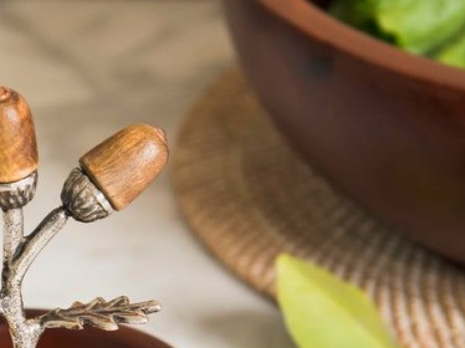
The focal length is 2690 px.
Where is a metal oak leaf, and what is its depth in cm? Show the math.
Position in the image: (100, 313)
Edge pixels: (37, 320), (159, 308)
Size in the image = √((159 − 37)² + (320 − 308)²) = 123 px
Actual size ≈ 3.2 cm
Depth = focal length × actual size ÷ size in the image = 2690 × 3.2 ÷ 123 = 70.0 cm
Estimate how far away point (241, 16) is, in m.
0.982
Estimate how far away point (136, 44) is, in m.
1.274
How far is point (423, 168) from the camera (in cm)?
93.4
